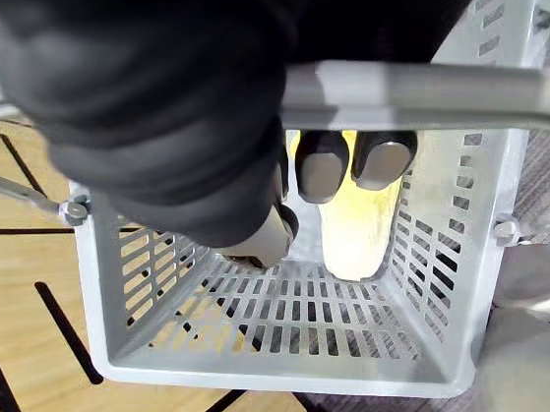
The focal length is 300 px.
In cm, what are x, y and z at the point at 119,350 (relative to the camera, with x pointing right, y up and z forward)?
(-11.4, -10.7, 21.6)

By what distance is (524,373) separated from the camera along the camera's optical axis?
12.1 centimetres

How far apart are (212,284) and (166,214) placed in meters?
0.267

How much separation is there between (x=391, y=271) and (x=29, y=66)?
13.01 inches

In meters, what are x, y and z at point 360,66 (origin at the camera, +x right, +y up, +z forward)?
(0.016, 0.027, 0.057)

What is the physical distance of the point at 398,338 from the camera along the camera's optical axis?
0.245 meters

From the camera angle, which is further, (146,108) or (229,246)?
(229,246)

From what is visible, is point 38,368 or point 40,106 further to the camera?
point 38,368

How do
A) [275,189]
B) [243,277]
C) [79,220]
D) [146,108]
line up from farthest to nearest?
[243,277], [79,220], [275,189], [146,108]

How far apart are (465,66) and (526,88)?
0.012 m

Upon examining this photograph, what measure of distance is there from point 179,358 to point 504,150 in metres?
0.257

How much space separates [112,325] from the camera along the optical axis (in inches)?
8.18

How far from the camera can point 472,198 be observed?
188mm

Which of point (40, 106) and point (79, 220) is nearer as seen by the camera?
point (40, 106)

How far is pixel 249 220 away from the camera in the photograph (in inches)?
2.85

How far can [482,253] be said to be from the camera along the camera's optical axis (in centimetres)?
17.7

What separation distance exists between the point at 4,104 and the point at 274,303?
264mm

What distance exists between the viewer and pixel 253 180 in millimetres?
63

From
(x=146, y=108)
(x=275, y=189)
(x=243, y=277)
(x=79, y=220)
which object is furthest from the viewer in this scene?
(x=243, y=277)

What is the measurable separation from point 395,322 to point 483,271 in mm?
108

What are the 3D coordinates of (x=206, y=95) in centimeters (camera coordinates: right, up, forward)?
(-1.1, 1.7, 4.7)

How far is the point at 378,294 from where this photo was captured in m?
0.301

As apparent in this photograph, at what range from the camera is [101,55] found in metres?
0.040
